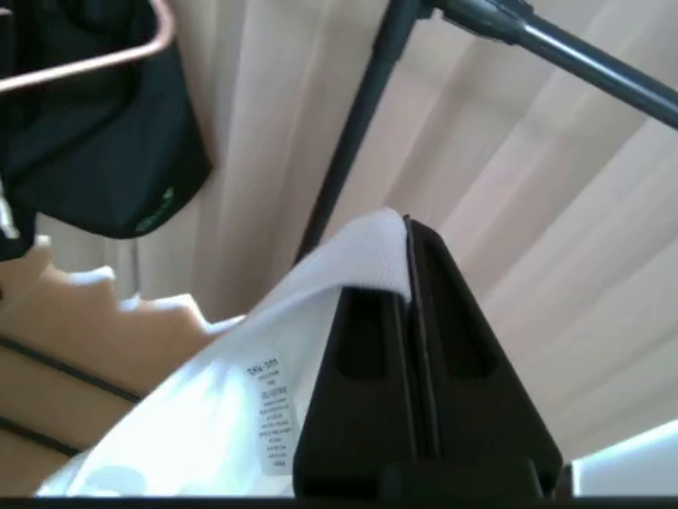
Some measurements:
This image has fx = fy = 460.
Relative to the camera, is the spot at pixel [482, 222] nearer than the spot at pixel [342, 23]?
No
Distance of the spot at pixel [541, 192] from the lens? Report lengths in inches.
30.2
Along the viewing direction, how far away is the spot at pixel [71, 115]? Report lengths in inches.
21.4
